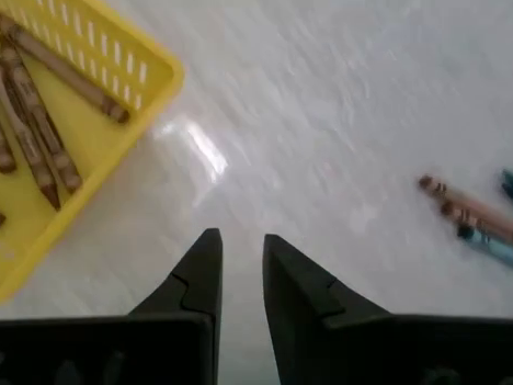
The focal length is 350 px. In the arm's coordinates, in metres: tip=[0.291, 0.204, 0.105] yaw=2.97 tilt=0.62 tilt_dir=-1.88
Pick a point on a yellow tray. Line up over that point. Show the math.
Yellow tray: at (169, 71)
Going straight down, the gripper lands at: (217, 262)
Offset right in the picture ≈ -0.027 m
Offset up in the picture ≈ 0.073 m
Picture right, in the arm's axes = (cos(yaw), sin(yaw)) = (cos(2.97), sin(2.97)) = (-0.985, 0.171)
Picture up, in the arm's axes = (-sin(yaw), cos(yaw)) = (-0.171, -0.985)
Move = offset right * picture right + offset up * picture up = -0.027 * (-0.985, 0.171) + 0.073 * (-0.171, -0.985) = (0.014, -0.077) m
Goal = tip + move = (0.291, 0.204) + (0.014, -0.077) = (0.305, 0.127) m
Distance to move = sqrt(0.014^2 + (-0.077)^2) = 0.078 m
Lined up to begin with (within 0.02 m)? 0.078 >= 0.02, so no
